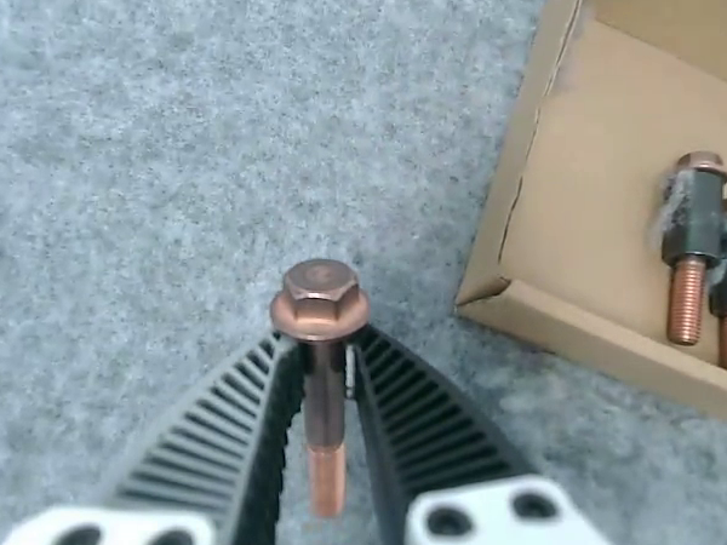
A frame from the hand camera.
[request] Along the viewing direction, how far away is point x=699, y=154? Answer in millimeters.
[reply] Around 205 millimeters
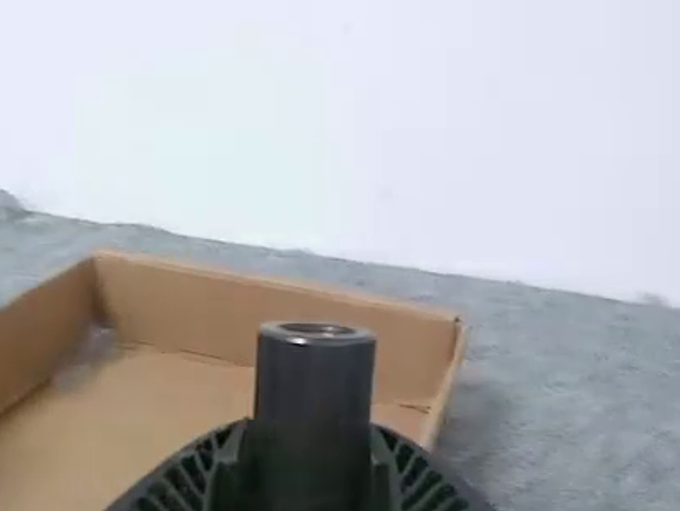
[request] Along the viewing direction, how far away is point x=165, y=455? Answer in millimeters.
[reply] Around 247 millimeters
